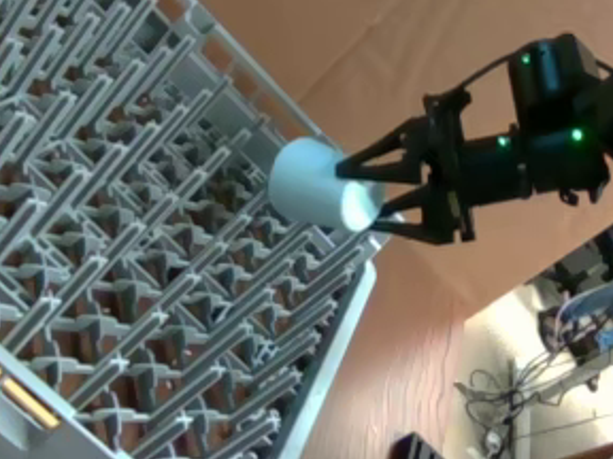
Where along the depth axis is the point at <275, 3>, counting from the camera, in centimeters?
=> roughly 92.1cm
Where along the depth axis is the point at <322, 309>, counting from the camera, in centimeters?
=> roughly 70.3cm
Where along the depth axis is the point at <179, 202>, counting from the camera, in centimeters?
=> roughly 65.7cm
